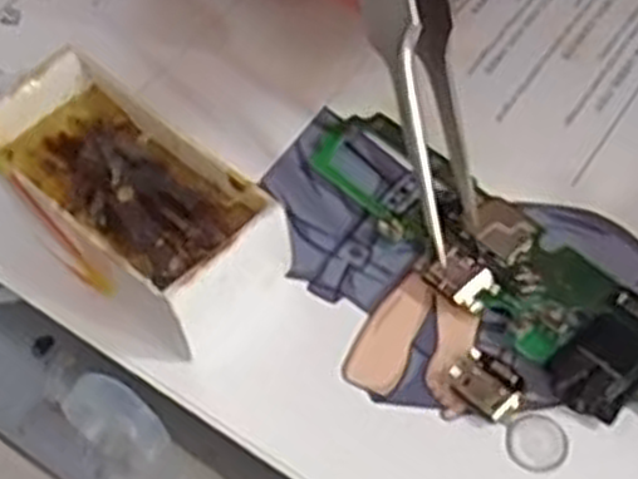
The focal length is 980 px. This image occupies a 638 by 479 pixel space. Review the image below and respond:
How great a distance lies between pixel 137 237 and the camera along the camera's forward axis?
0.140 m

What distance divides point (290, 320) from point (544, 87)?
0.057 m

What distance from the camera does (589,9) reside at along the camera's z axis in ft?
0.552

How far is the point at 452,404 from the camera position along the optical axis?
0.424 feet

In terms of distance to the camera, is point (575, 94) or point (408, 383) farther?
point (575, 94)

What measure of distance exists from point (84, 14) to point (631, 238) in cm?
10.8

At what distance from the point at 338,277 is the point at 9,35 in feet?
0.283

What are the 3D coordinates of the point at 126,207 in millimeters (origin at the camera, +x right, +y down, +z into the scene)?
(-28, -5, 143)

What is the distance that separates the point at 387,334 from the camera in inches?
5.38

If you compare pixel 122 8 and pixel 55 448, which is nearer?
pixel 55 448

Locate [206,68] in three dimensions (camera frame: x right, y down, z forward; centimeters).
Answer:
(-2.0, -3.0, 17.1)

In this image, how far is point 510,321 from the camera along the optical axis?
0.134 m

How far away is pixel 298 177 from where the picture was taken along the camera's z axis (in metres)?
0.154

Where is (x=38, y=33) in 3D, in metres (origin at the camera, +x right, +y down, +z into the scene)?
(-0.053, -0.039, 0.183)

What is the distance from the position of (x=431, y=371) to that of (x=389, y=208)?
2.8 centimetres

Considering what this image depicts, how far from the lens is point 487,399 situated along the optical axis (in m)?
0.126

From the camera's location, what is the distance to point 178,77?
170mm

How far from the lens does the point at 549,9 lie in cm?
16.9

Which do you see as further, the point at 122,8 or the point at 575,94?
the point at 122,8

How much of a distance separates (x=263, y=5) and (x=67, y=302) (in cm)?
6.9

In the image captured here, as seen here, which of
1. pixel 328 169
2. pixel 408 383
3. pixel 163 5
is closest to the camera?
pixel 408 383

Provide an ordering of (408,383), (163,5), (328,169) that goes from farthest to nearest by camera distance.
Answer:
(163,5) → (328,169) → (408,383)

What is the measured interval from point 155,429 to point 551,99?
8.0cm
